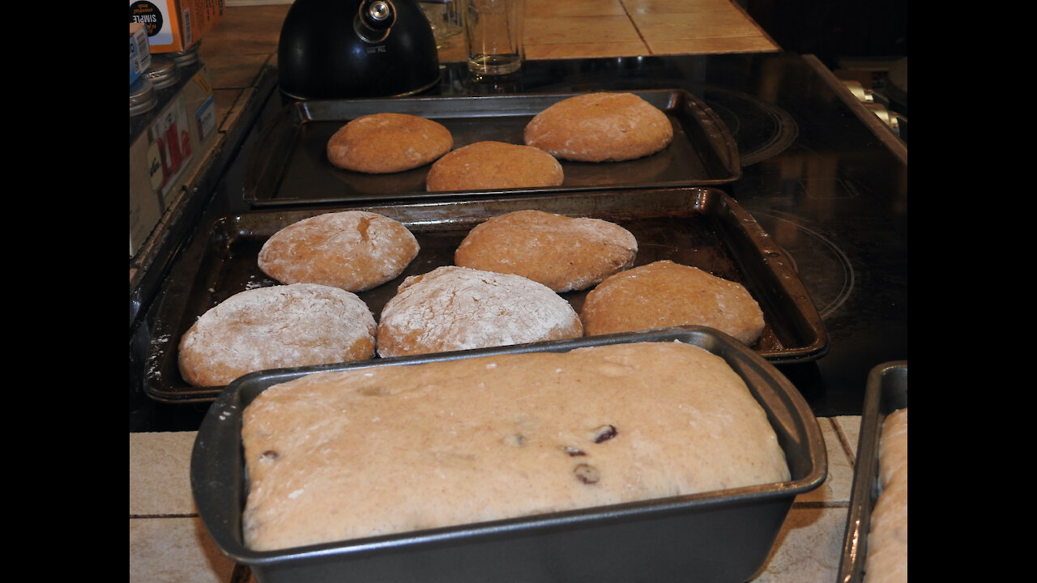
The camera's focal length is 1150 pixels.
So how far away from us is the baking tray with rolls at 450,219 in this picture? The camera is 748 mm from the baking tray with rolls at 450,219.
